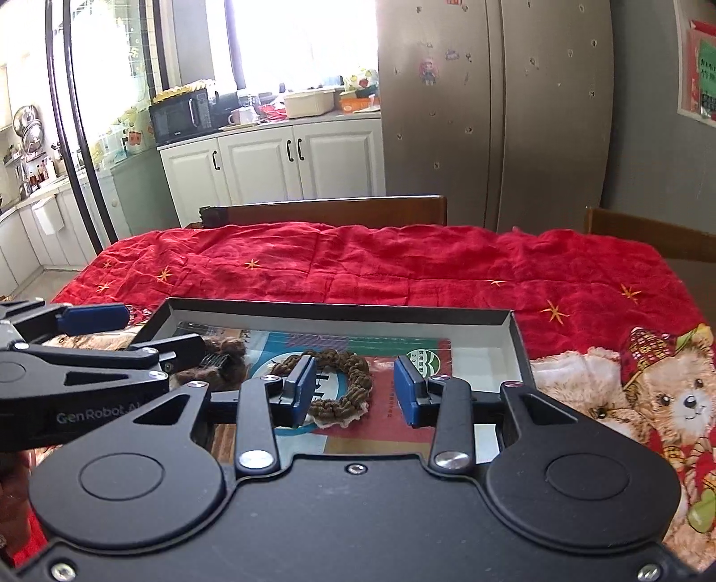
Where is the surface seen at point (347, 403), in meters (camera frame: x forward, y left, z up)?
(0.209, 0.006, -0.080)

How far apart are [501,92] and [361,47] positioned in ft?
3.42

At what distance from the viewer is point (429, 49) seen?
91.3cm

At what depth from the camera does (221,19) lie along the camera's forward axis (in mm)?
1513

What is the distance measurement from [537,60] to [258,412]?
1293 millimetres

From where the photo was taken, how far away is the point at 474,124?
3.409 ft

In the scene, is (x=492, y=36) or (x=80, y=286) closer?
(x=80, y=286)

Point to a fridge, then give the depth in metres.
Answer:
[492,112], 0.999 metres

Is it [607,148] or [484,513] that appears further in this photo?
[607,148]

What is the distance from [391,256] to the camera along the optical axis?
39.1 cm

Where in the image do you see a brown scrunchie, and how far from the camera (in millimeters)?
(336, 381), 244 millimeters

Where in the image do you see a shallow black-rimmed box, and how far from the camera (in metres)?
[340,310], 0.271 metres

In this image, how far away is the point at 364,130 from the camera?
4.785 feet

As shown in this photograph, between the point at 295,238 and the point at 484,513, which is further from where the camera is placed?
the point at 295,238

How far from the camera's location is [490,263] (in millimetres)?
364

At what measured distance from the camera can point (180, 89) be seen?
147.2 centimetres

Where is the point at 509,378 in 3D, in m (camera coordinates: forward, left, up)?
(0.220, -0.113, -0.072)

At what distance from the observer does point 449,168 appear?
1.15 m

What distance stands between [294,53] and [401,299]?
199.0 cm

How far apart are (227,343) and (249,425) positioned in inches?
7.42
